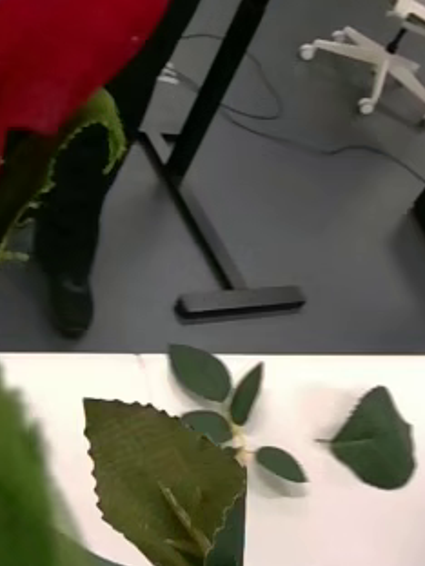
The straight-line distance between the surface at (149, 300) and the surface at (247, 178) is 2.5ft.
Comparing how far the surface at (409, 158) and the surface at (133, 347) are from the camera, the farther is the surface at (409, 158).
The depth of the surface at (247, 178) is 7.7ft.
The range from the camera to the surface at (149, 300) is 5.8ft.
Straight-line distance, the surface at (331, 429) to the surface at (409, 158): 8.4ft.
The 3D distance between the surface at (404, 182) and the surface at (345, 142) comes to 0.9ft.
